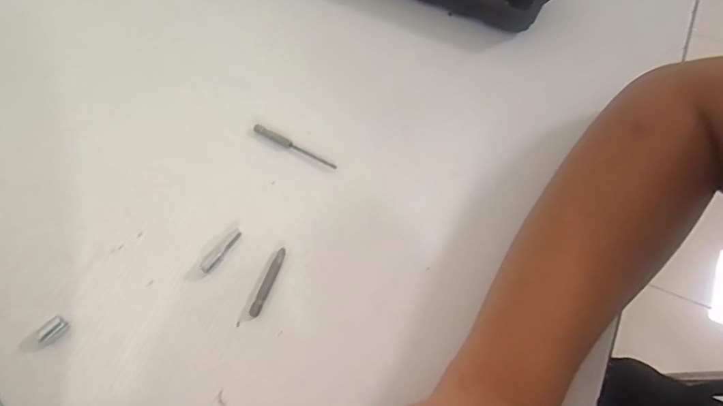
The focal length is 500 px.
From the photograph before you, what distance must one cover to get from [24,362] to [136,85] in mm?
219

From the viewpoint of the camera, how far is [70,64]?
0.41 meters

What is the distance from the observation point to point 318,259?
0.35 metres

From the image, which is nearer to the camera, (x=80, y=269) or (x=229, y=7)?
(x=80, y=269)

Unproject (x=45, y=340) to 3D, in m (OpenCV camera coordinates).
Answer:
(-0.203, 0.089, 0.320)

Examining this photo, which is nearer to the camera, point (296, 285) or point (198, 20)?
point (296, 285)

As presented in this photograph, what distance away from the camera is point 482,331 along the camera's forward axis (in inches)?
11.22

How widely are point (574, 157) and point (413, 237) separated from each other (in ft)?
0.39

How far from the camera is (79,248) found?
0.35 m

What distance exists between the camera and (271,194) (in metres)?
0.37

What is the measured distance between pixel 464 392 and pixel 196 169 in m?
0.25

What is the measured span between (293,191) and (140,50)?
0.633ft

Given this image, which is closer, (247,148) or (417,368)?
(417,368)

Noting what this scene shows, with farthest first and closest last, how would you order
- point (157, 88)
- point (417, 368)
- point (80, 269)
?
point (157, 88) > point (80, 269) > point (417, 368)

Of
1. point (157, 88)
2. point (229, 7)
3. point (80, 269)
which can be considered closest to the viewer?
point (80, 269)

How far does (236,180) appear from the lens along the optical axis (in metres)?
0.38

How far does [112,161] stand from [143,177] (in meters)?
0.03

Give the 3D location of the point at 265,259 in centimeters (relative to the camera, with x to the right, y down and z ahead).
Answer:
(-6.7, 3.9, 34.8)

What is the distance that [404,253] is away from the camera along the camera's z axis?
342mm

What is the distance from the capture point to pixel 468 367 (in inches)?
10.73

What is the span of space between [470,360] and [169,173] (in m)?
0.26

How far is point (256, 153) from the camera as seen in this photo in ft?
1.26

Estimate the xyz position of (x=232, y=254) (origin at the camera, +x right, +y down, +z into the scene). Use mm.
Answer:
(-90, 36, 348)
